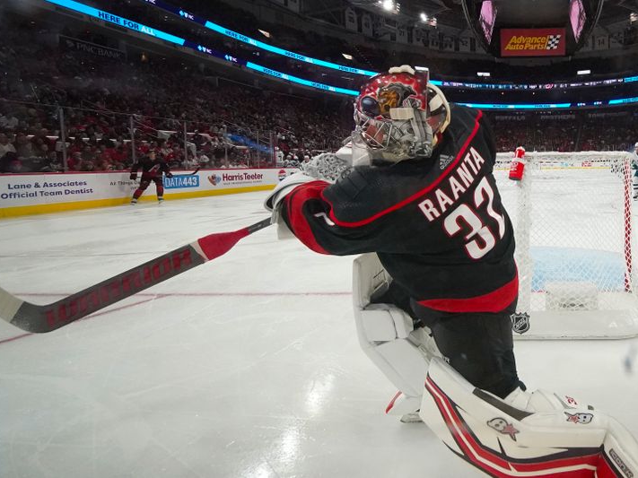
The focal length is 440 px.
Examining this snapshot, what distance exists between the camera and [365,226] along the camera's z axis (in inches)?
36.1

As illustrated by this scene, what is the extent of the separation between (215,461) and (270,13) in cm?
2335

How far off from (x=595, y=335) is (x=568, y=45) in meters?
9.95

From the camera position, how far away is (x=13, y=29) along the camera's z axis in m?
12.5

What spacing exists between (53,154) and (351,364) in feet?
26.1

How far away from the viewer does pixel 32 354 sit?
6.73 feet

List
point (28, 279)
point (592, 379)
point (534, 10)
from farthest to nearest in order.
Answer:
point (534, 10) > point (28, 279) > point (592, 379)

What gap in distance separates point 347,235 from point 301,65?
80.7 feet

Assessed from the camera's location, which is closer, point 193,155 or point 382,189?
point 382,189

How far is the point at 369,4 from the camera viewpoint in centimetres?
2244

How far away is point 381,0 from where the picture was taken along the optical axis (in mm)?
20811

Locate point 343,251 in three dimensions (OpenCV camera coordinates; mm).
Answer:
(54, 28, 978)

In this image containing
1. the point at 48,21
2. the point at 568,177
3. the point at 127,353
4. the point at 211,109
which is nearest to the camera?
the point at 127,353

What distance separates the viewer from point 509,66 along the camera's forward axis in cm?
3237

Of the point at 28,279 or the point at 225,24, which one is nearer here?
the point at 28,279

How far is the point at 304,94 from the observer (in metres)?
25.4

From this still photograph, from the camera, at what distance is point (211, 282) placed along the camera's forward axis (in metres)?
3.23

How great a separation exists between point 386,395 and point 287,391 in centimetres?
38

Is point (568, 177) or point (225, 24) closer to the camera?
point (568, 177)

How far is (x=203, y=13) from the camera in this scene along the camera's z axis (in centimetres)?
1744

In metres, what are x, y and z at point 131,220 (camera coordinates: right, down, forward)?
(-2.79, -0.28, 6.60)

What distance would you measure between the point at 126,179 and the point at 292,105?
16404 millimetres

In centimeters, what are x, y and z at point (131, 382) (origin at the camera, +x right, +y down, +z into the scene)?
(-77, 59, 182)
